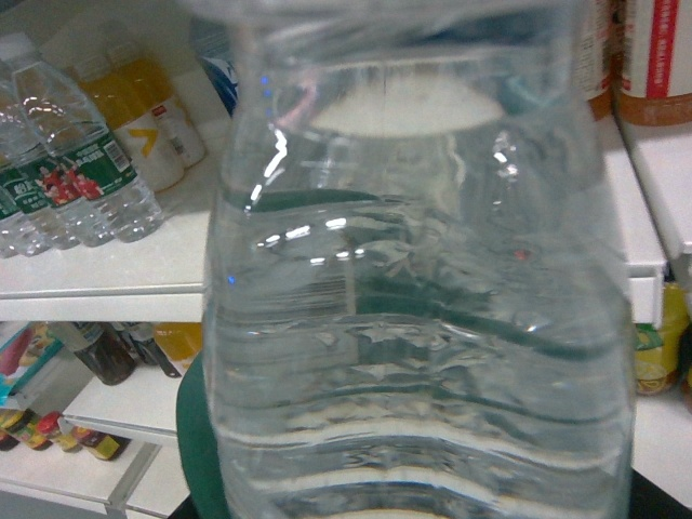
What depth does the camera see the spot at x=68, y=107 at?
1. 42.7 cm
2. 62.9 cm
1
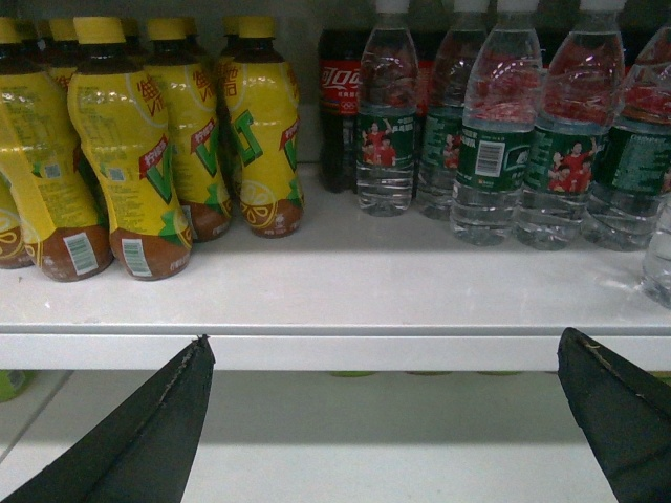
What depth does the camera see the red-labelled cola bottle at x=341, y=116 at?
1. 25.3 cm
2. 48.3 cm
2
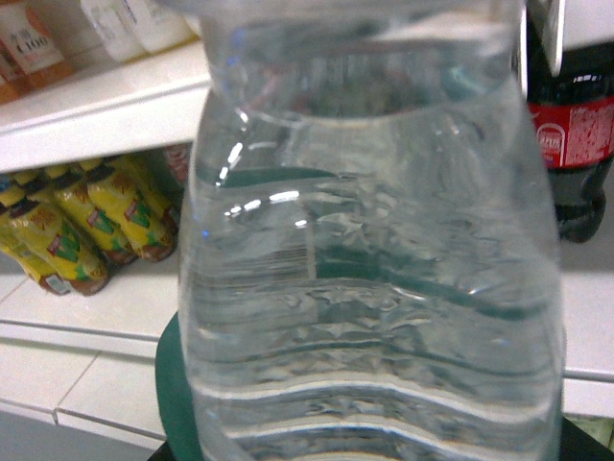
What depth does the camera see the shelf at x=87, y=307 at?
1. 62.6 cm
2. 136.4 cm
1
